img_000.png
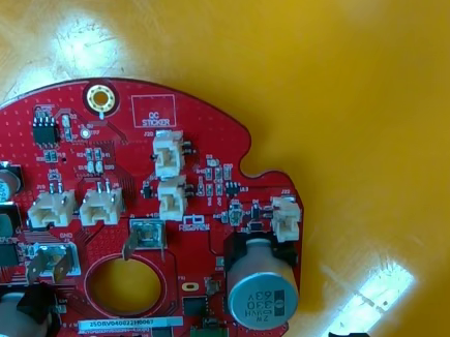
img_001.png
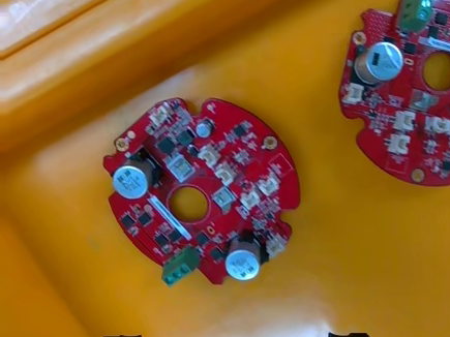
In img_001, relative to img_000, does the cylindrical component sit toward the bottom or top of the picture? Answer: top
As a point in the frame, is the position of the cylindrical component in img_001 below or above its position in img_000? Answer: above
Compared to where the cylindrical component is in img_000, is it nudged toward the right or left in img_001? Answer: right
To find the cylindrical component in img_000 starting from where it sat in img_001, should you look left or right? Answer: left
